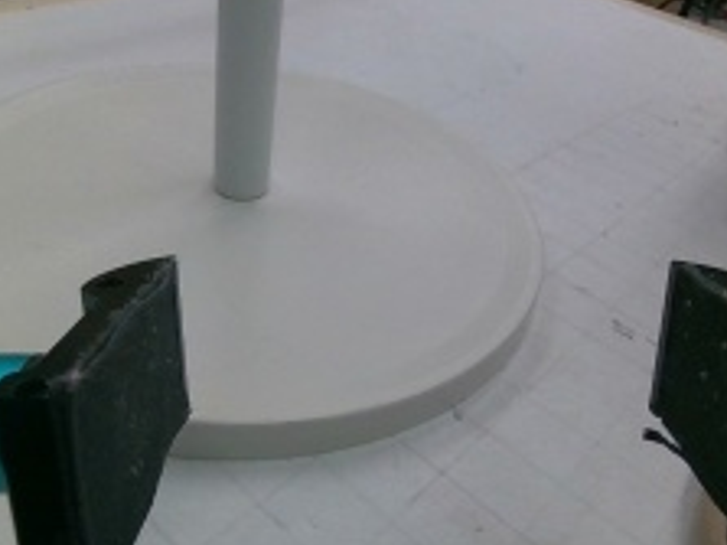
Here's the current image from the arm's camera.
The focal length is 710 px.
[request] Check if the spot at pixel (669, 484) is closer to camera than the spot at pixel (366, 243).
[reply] Yes.
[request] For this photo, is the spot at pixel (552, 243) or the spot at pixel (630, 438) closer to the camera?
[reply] The spot at pixel (630, 438).
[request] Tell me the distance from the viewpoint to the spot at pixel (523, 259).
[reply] 9.2 in.
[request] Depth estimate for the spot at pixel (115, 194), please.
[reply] 8.9 in.
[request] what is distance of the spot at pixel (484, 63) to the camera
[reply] 16.7 in.
